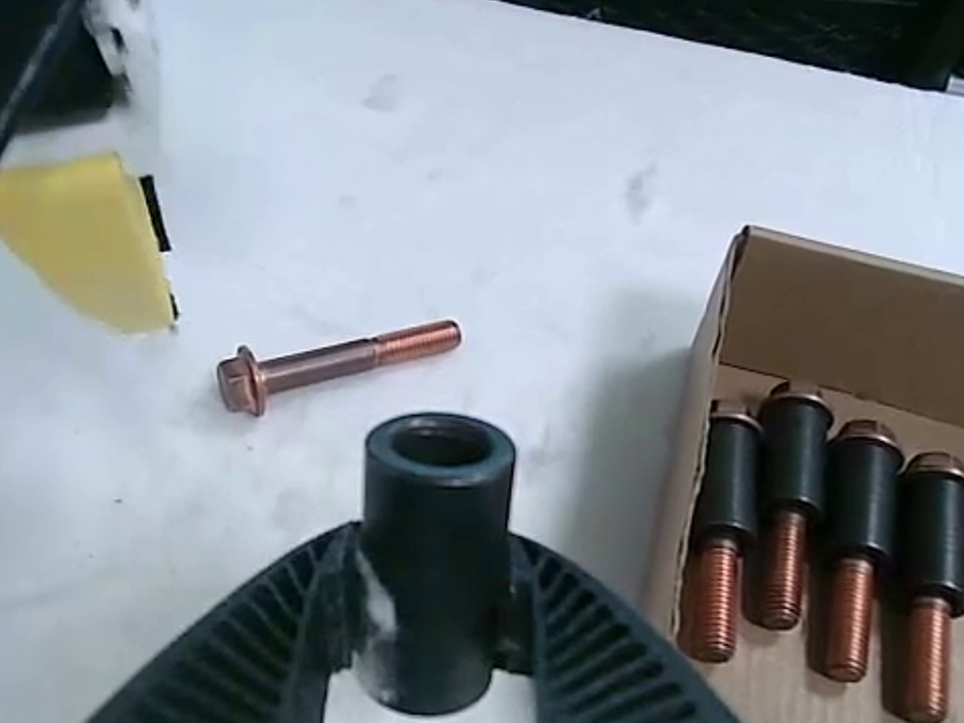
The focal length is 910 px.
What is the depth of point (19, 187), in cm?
16.1
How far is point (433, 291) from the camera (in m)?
0.30
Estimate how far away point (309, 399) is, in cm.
26.7
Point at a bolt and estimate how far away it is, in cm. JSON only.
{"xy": [796, 415], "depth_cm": 25.1}
